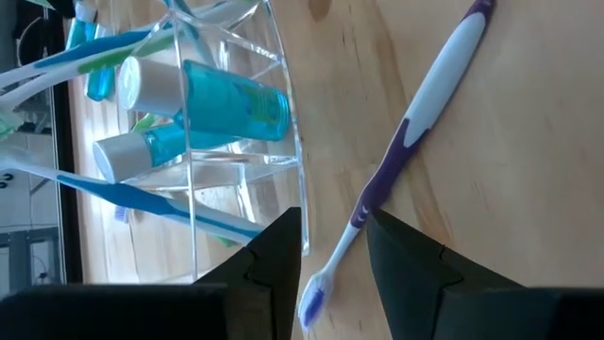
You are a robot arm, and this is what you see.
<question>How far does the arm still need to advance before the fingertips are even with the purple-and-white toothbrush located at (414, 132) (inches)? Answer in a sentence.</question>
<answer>Along the gripper's pointing direction, the purple-and-white toothbrush located at (414, 132) lies ahead of the fingertips by 1.7 inches.</answer>
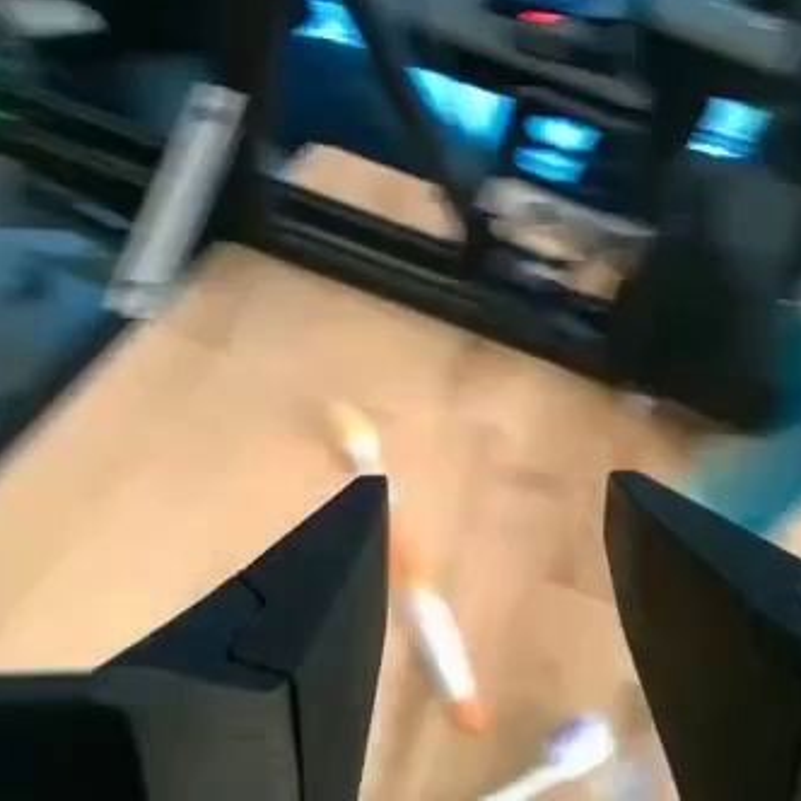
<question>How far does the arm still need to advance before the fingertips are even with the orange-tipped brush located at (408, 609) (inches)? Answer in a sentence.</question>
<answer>Along the gripper's pointing direction, the orange-tipped brush located at (408, 609) lies ahead of the fingertips by 8.4 inches.</answer>
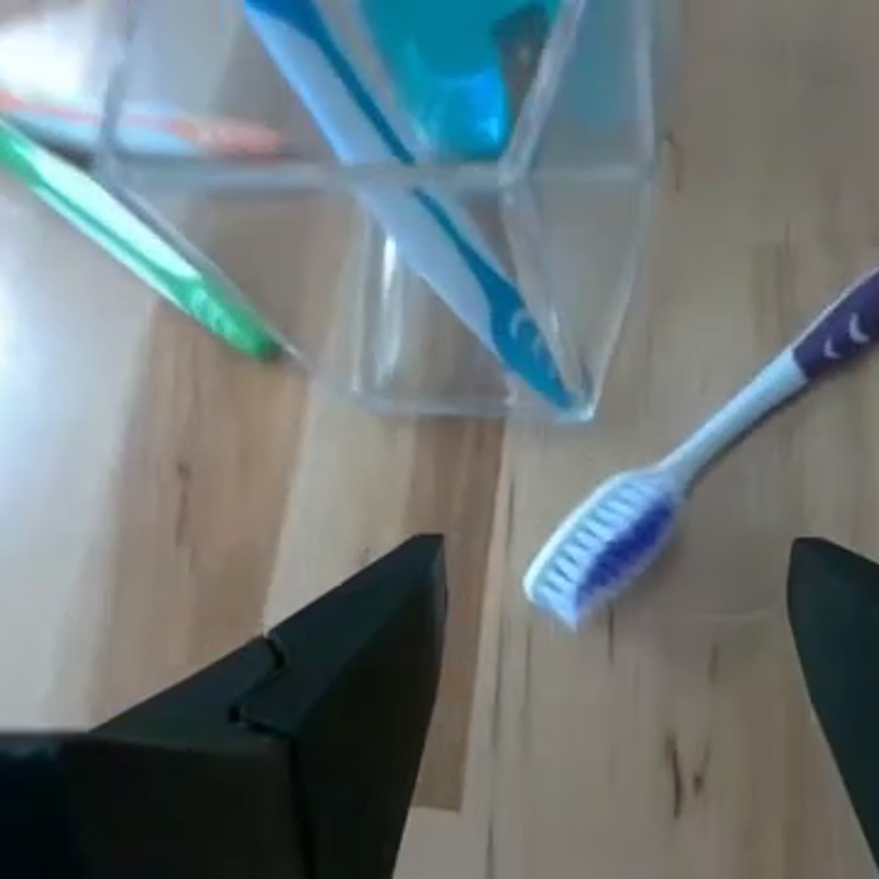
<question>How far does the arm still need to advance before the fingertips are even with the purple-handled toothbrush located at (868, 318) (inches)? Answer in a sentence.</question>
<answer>Along the gripper's pointing direction, the purple-handled toothbrush located at (868, 318) lies ahead of the fingertips by 2.2 inches.</answer>
